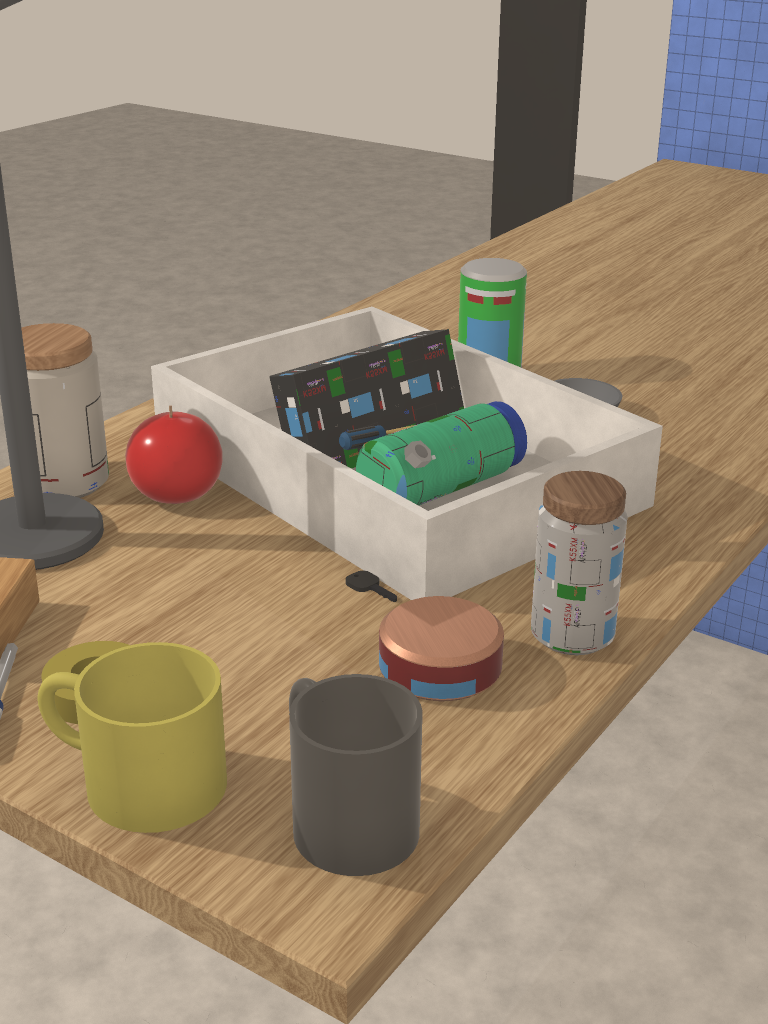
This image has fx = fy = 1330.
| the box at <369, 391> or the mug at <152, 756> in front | mug |
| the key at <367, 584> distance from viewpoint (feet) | 3.3 |
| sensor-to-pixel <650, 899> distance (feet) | 6.4 |
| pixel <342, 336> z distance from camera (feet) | 4.4 |
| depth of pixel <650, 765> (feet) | 7.3 |
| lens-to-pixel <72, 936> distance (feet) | 6.2 |
